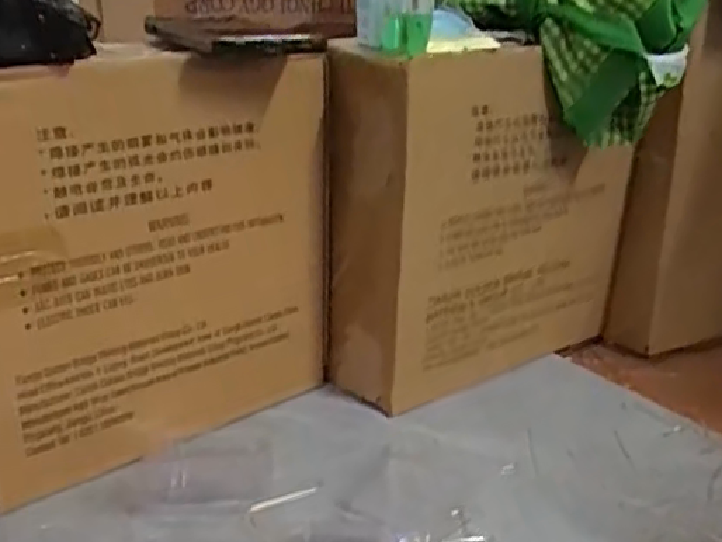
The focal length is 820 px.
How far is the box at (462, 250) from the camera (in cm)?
69.1
